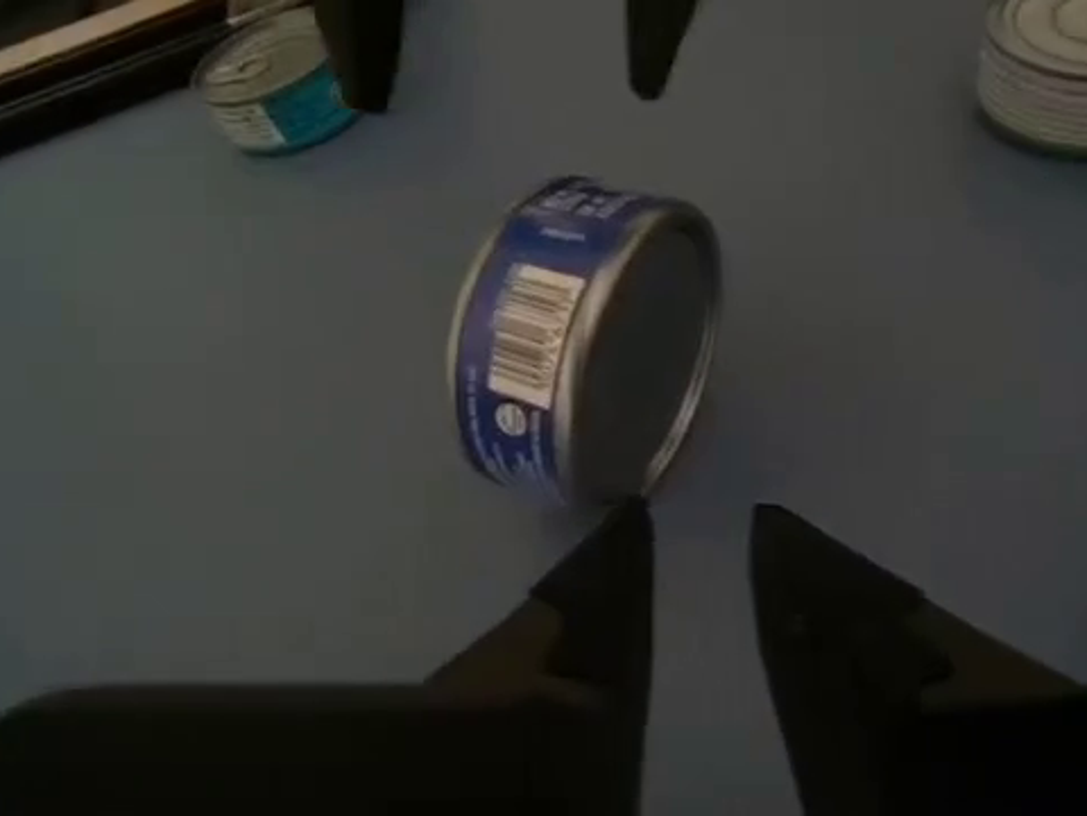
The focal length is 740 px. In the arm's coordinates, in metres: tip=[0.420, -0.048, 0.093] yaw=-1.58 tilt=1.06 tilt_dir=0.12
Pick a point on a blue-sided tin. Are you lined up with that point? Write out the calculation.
Blue-sided tin: pixel (583, 332)
Going straight down, the gripper lands at: (771, 726)
Offset right in the picture ≈ -0.027 m
Offset up in the picture ≈ 0.061 m
Picture right, in the arm's axes = (cos(yaw), sin(yaw)) = (cos(-1.58), sin(-1.58)) = (-0.009, -1.000)
Picture up, in the arm's axes = (-sin(yaw), cos(yaw)) = (1.000, -0.009)
Move = offset right × picture right + offset up × picture up = -0.027 × (-0.009, -1.000) + 0.061 × (1.000, -0.009) = (0.061, 0.026) m
Target = tip + move = (0.420, -0.048) + (0.061, 0.026) = (0.481, -0.022) m
Length of the move = √(0.061² + 0.026²) = 0.066 m
Lined up (within 0.02 m)? 0.066 ≥ 0.02, so no
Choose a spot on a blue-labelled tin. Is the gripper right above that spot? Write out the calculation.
Blue-labelled tin: pixel (266, 80)
Going straight down, the gripper lands at: (771, 726)
Offset right in the picture ≈ -0.209 m
Offset up in the picture ≈ 0.298 m
Picture right, in the arm's axes = (cos(yaw), sin(yaw)) = (cos(-1.58), sin(-1.58)) = (-0.009, -1.000)
Picture up, in the arm's axes = (-sin(yaw), cos(yaw)) = (1.000, -0.009)
Move = offset right × picture right + offset up × picture up = -0.209 × (-0.009, -1.000) + 0.298 × (1.000, -0.009) = (0.300, 0.206) m
Target = tip + move = (0.420, -0.048) + (0.300, 0.206) = (0.720, 0.158) m
Length of the move = √(0.300² + 0.206²) = 0.364 m
Lined up (within 0.02 m)? 0.364 ≥ 0.02, so no
